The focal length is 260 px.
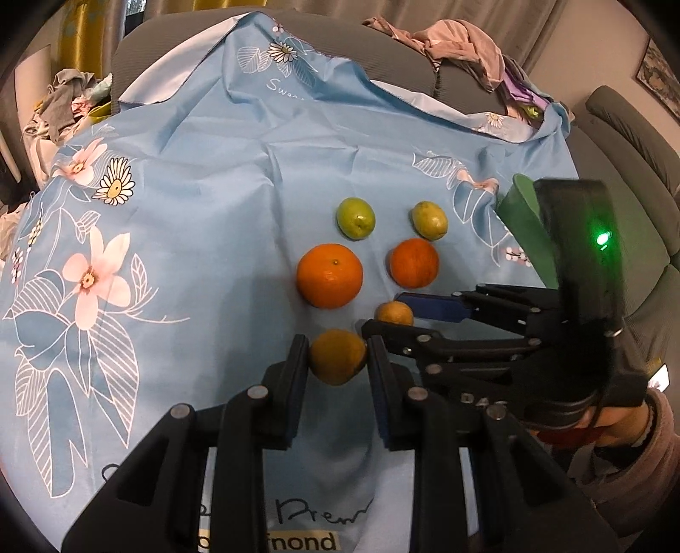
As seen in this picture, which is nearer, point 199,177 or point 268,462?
point 268,462

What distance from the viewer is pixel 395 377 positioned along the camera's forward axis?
0.282 ft

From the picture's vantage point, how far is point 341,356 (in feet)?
0.351

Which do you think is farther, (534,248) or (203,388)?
(534,248)

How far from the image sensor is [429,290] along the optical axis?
8.87 inches

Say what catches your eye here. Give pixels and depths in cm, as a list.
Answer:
- green bowl [525, 220]: 25.0 cm
- green fruit [356, 217]: 21.7 cm
- blue floral cloth [191, 190]: 19.4 cm
- large orange [330, 275]: 16.3 cm
- yellow-green fruit [429, 220]: 24.9 cm
- small orange fruit [336, 356]: 10.7 cm

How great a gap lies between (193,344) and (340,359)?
0.102 metres

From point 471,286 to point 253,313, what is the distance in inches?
8.20

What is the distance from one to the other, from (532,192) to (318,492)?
48.2 centimetres

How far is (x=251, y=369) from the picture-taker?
0.147 metres

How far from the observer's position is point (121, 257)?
153 millimetres

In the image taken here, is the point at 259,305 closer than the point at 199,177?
Yes

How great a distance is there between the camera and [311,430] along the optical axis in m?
0.132

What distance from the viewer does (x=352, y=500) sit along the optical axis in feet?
0.337

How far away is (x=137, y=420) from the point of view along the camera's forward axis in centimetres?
10.2

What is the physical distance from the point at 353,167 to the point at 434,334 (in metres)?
0.225

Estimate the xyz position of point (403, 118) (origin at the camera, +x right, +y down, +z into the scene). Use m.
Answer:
(0.142, -0.359, 0.497)

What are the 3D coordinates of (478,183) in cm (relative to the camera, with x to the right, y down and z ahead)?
(23.1, -16.0, 37.4)
